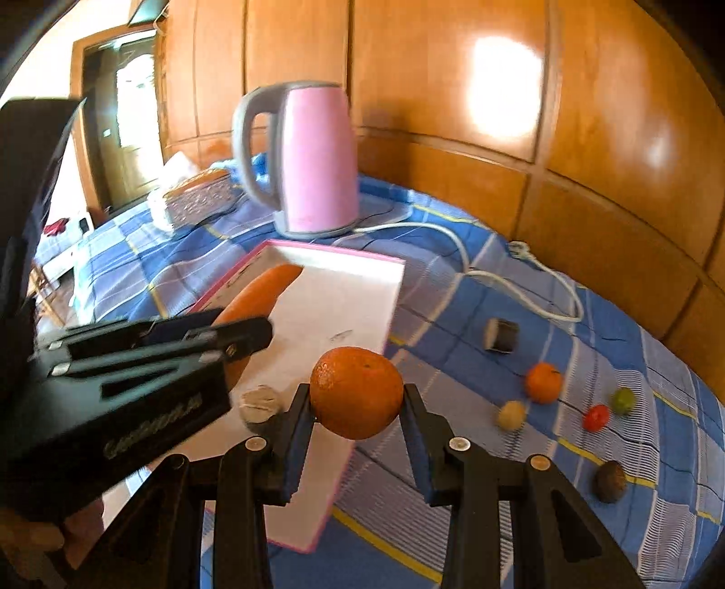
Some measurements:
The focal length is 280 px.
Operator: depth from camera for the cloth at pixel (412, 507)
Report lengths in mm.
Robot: 150mm
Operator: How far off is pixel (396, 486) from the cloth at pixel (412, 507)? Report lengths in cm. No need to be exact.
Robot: 2cm
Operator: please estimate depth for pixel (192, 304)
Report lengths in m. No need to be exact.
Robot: 0.28m
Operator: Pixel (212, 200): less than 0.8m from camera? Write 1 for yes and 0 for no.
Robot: 1
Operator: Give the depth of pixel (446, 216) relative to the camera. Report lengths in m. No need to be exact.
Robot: 0.45m
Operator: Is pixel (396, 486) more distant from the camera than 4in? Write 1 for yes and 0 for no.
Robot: 1
